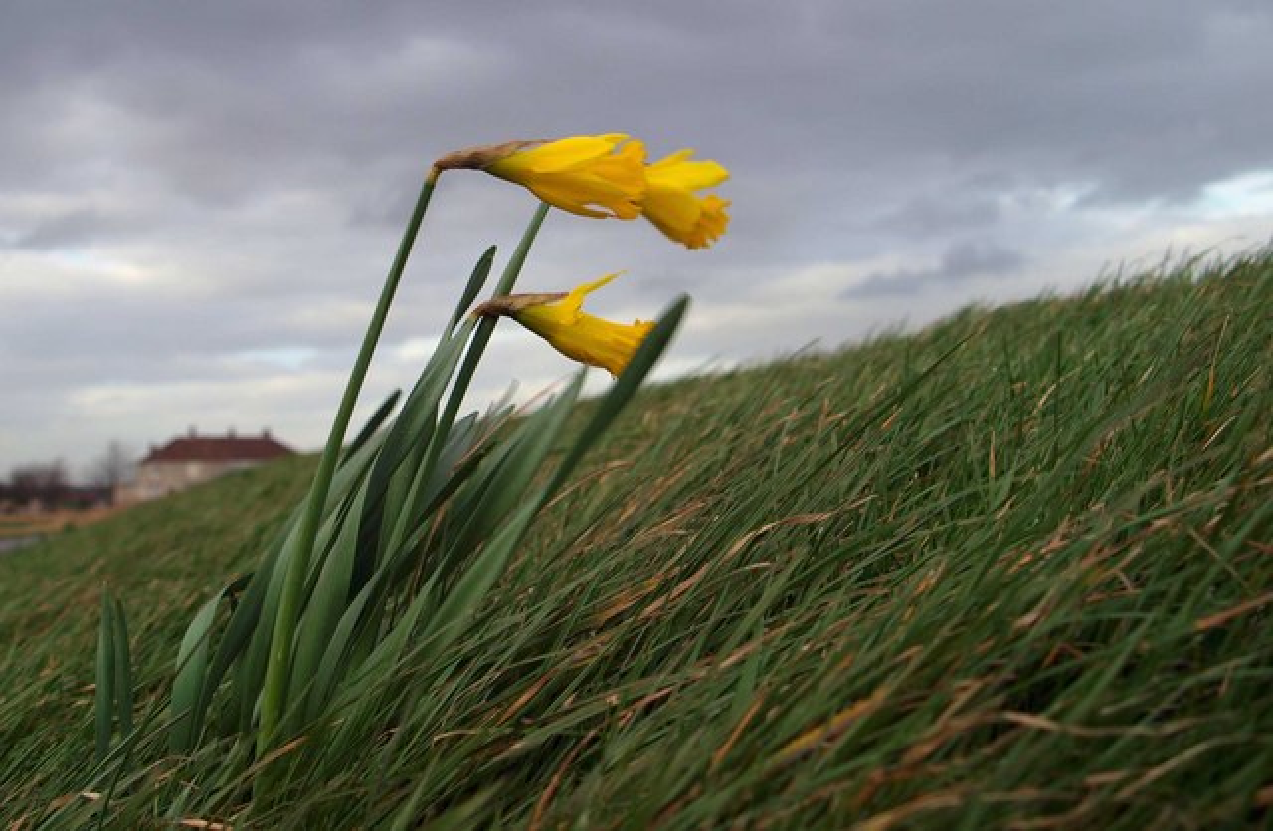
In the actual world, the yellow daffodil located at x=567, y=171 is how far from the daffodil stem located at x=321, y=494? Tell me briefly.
Approximately 18.1 centimetres.
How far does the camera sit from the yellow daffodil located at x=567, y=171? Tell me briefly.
Estimated at 74.4 centimetres.
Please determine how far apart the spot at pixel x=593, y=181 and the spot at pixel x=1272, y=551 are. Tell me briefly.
It comes to 30.4 centimetres.
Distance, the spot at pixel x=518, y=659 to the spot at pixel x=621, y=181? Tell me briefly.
~22.5 centimetres
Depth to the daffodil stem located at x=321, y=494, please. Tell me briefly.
Roughly 79.4 centimetres.
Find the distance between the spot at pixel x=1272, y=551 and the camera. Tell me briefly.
It's 69.7 centimetres away.
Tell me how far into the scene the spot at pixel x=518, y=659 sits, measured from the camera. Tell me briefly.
The spot at pixel x=518, y=659 sits about 81.6 centimetres away.
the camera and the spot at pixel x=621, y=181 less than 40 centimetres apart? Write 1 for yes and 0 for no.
0
